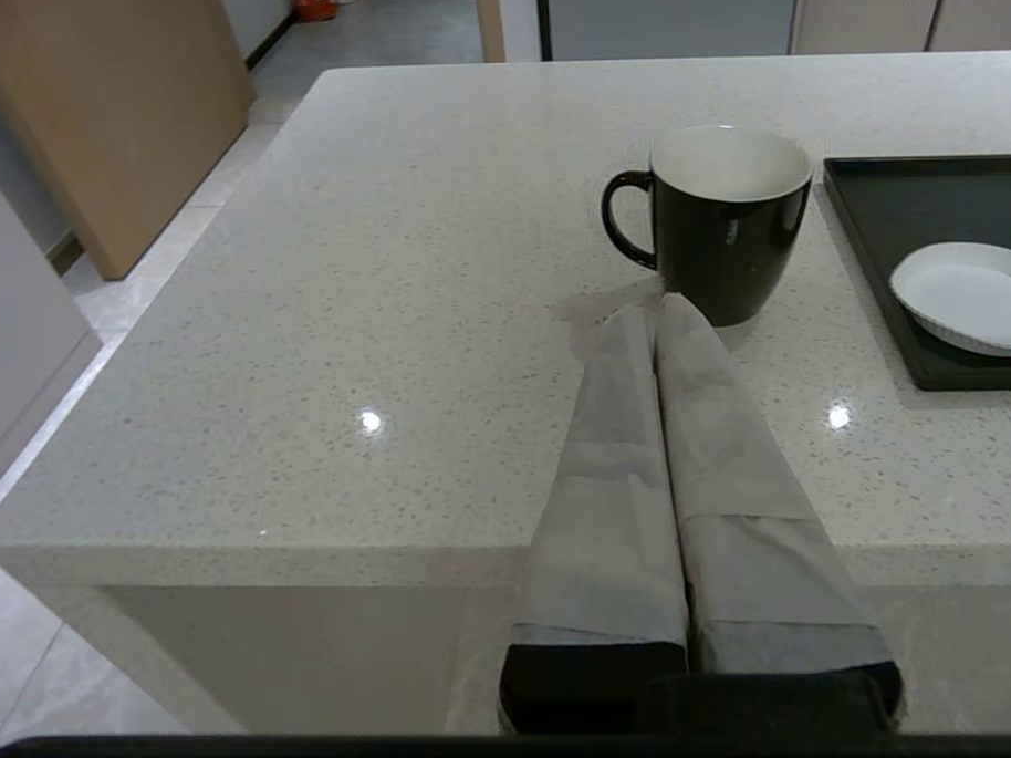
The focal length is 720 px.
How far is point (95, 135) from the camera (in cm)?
197.3
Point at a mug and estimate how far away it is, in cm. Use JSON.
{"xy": [723, 180], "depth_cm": 45.1}
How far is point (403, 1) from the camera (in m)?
4.064
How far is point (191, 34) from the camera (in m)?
2.513
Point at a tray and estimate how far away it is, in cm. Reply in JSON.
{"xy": [910, 203], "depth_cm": 55.2}
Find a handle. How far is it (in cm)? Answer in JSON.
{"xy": [606, 206], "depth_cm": 44.5}
